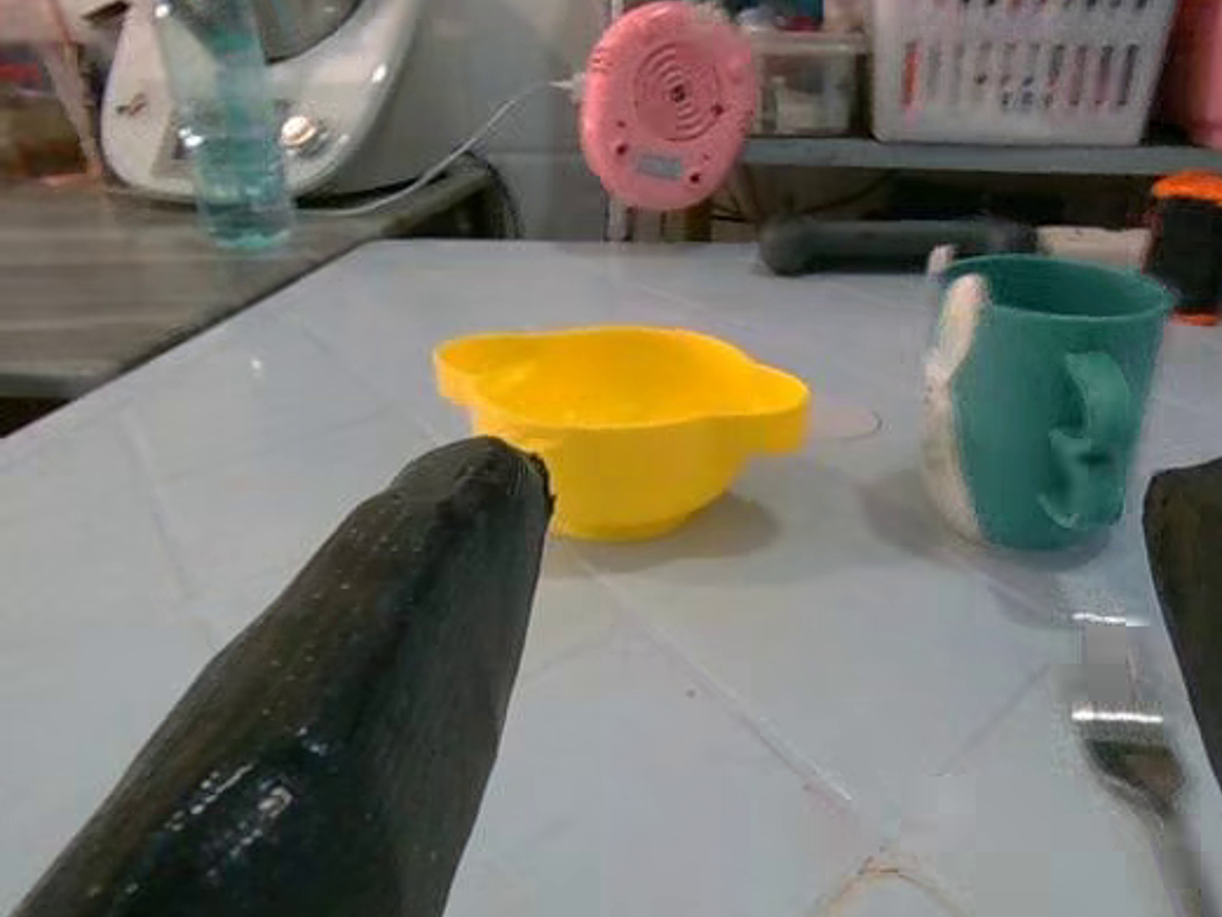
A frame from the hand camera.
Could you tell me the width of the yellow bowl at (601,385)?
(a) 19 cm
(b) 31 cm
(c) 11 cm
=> c
